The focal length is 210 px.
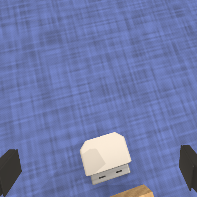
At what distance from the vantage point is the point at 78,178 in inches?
6.82

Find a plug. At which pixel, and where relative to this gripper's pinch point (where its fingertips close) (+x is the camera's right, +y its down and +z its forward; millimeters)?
(105, 157), offset (5, 15, 52)

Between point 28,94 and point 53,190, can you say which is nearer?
point 53,190

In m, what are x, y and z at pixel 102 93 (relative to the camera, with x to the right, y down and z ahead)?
(0.004, -0.004, 0.191)

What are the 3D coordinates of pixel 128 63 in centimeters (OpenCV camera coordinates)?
(2.9, -3.3, 19.7)

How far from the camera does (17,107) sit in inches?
7.58

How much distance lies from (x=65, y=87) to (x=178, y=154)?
0.12 meters

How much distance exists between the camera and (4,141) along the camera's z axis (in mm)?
185

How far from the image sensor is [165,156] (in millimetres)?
173

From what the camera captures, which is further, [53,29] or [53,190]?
[53,29]

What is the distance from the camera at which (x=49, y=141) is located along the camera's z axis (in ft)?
0.60

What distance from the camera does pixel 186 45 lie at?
0.653 feet

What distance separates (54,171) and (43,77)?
0.08 meters

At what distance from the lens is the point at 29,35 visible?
0.693ft

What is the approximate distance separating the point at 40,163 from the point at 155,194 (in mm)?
98

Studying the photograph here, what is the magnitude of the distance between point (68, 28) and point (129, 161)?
14.0cm

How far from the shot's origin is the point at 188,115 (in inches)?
7.10

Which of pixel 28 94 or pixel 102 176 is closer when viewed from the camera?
pixel 102 176
